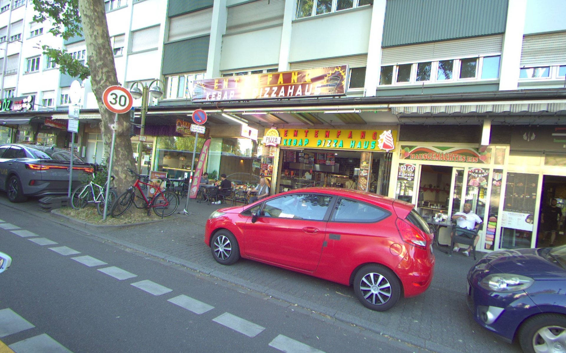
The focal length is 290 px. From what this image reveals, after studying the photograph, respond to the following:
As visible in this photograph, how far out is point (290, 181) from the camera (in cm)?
1490

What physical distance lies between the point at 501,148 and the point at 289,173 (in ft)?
39.4

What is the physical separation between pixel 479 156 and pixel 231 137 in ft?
29.3

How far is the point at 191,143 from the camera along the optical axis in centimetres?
1778

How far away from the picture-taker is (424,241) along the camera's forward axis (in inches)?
145

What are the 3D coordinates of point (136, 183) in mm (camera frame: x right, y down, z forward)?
(-3578, -16, 7029)

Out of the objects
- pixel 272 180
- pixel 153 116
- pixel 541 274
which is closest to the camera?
pixel 541 274

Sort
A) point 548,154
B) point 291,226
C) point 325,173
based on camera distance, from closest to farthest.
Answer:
1. point 291,226
2. point 548,154
3. point 325,173

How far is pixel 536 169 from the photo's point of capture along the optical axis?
314 inches

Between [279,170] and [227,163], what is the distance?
10.8ft

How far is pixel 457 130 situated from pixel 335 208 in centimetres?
620

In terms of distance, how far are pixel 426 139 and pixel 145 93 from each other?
945 cm

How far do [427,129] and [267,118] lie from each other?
537 cm

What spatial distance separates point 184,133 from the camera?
11843 mm

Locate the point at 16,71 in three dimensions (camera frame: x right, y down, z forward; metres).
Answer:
(-22.74, -9.25, 24.67)

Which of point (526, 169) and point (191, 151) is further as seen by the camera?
point (191, 151)

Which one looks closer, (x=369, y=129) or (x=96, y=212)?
(x=96, y=212)

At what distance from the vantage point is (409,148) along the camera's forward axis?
8.95 meters

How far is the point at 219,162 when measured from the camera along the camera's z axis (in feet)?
43.5

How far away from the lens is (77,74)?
7150 millimetres

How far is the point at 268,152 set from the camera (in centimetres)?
1152

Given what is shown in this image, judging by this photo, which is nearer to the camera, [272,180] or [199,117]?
[199,117]

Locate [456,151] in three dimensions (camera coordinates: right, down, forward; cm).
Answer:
(494, -90, 833)
